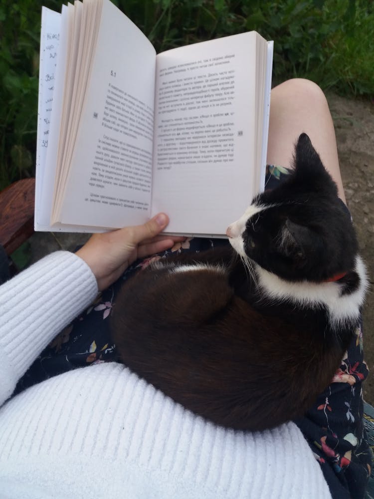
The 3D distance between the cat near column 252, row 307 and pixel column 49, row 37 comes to 35 centimetres.
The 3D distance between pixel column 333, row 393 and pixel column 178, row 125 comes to 34 centimetres.
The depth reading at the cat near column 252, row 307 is 45 centimetres.
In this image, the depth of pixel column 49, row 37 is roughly 46 centimetres.
